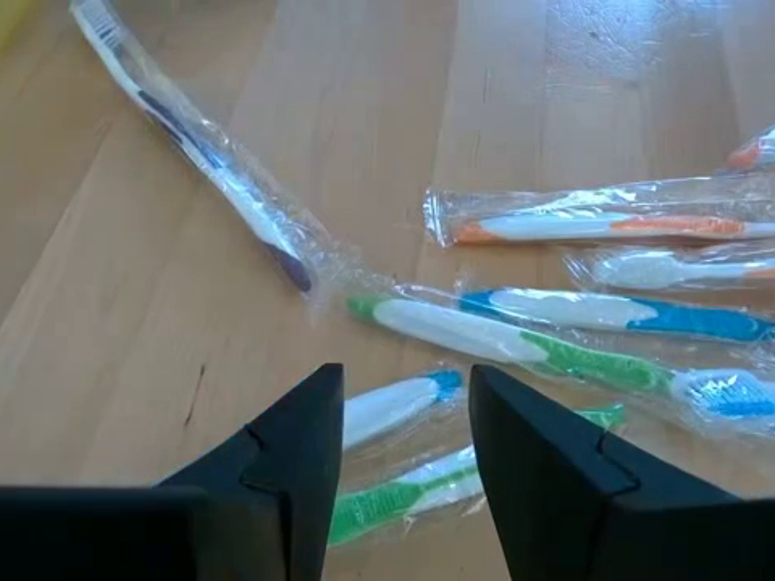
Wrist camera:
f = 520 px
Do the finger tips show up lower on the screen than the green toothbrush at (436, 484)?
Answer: No.
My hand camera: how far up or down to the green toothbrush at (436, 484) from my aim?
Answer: In gripper coordinates, the vertical delta from the gripper's pointing axis to the green toothbrush at (436, 484) is 2.0 inches down.
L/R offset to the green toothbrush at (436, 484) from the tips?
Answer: For the fingers to line up with the green toothbrush at (436, 484), the hand should shift 0.5 inches to the right.
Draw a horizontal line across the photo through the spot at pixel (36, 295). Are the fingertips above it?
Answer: No.
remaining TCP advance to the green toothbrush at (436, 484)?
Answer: The fingertips would come level with the green toothbrush at (436, 484) after a forward move of 1.2 inches.
